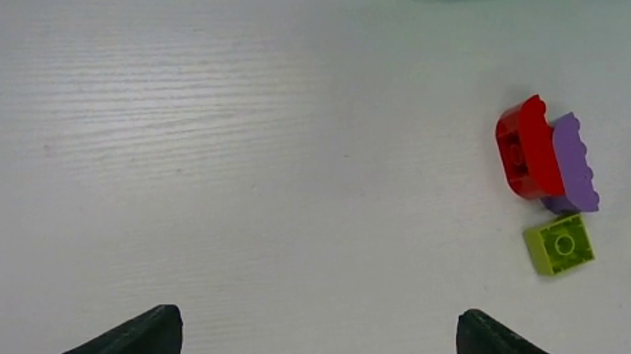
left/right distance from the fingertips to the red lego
Measured sideways from the fingers, the position of the red lego is 119 mm right.
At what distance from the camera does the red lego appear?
The depth of the red lego is 323 mm.
